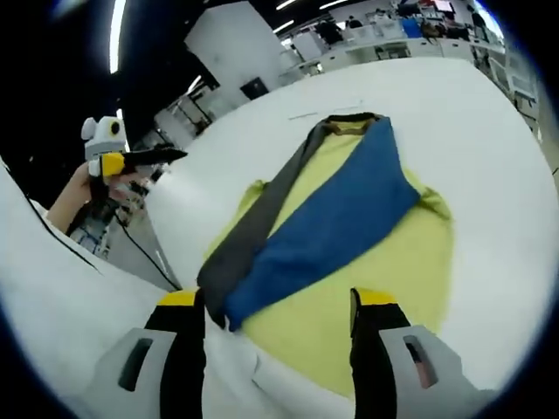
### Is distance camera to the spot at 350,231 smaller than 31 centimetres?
Yes

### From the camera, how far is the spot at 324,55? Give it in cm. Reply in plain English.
It's about 163.6 centimetres away.

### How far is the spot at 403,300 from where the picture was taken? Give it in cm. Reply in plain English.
About 12.7 centimetres.

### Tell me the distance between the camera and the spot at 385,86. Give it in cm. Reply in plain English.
The camera is 39.1 centimetres from the spot at 385,86.

